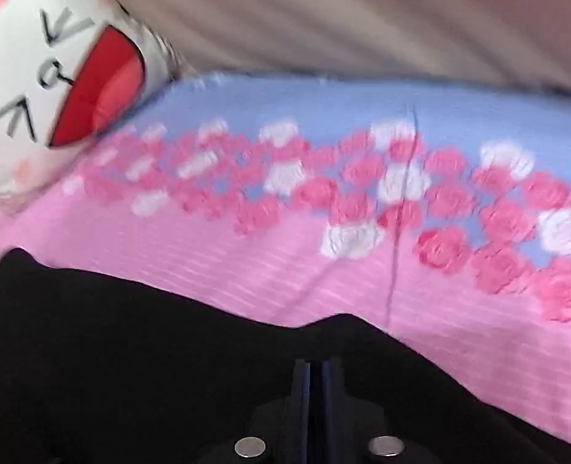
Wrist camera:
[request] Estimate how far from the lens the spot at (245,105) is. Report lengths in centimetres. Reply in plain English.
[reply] Close to 40.4 centimeters.
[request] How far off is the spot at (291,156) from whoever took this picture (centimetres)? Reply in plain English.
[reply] It's 30.1 centimeters away.
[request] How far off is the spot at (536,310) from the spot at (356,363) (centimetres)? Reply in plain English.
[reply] approx 9.4 centimeters
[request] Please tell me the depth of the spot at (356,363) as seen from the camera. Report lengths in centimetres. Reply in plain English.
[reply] 13.0 centimeters, roughly.
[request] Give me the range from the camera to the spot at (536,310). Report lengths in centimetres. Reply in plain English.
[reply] It's roughly 14.7 centimeters from the lens.
